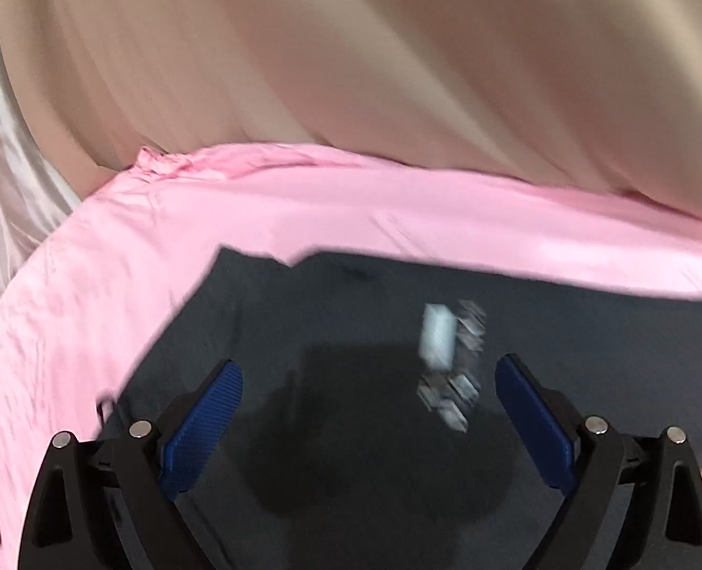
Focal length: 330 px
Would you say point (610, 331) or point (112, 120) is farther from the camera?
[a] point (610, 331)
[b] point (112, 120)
[b]
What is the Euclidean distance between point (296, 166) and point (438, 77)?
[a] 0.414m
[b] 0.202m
[b]
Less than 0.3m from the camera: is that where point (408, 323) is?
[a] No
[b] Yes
[b]
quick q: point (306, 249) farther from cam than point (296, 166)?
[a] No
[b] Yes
[a]
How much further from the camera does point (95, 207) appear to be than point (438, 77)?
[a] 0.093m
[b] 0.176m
[b]
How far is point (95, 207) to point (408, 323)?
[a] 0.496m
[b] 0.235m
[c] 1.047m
[a]
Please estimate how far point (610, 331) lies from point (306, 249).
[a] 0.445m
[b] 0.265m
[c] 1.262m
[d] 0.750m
[b]
